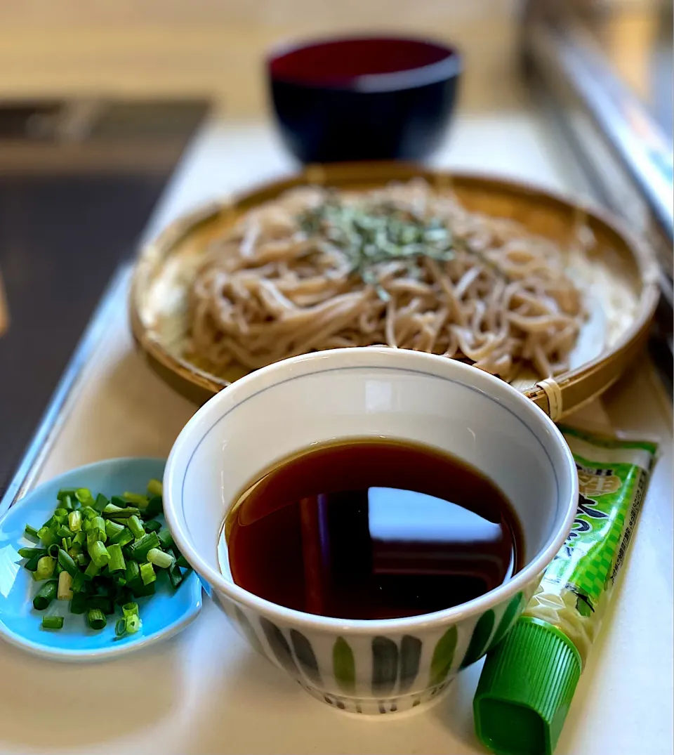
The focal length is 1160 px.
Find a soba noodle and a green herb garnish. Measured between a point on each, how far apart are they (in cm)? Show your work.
Soba noodle: pixel (385, 282), depth ≈ 40.5 cm
Green herb garnish: pixel (378, 237), depth ≈ 42.6 cm
Offset in the image plane ≈ 1.8 cm
Depth offset = 42.6 - 40.5 = 2.1 cm
Distance = sqrt(offset in the image plane^2 + depth offset^2) = sqrt(1.8^2 + 2.1^2) = 2.8 cm
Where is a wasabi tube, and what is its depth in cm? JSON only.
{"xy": [594, 534], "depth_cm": 32.7}
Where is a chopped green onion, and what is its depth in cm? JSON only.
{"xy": [101, 562], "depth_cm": 31.7}
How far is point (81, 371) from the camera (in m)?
0.423
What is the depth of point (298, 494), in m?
0.334
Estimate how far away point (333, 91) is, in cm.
50.4
